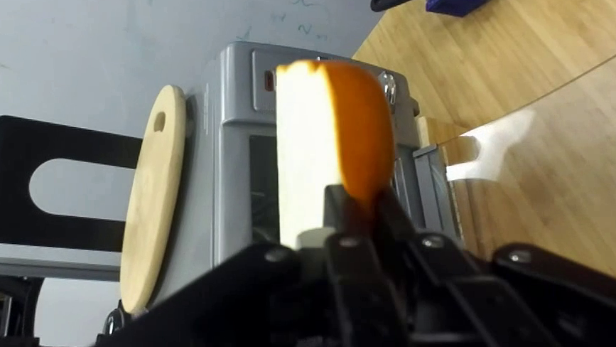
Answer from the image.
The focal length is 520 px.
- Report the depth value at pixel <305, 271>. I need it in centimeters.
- Its depth is about 12.5 centimeters.
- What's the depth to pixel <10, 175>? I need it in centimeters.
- Roughly 47.0 centimeters from the viewpoint.
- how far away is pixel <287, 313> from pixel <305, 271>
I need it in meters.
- Approximately 0.010 meters.
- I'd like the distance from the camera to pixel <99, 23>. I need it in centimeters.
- The depth is 100.2 centimeters.
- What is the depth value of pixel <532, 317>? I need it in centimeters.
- Pixel <532, 317> sits about 9.7 centimeters away.
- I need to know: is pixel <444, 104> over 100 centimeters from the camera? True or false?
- false
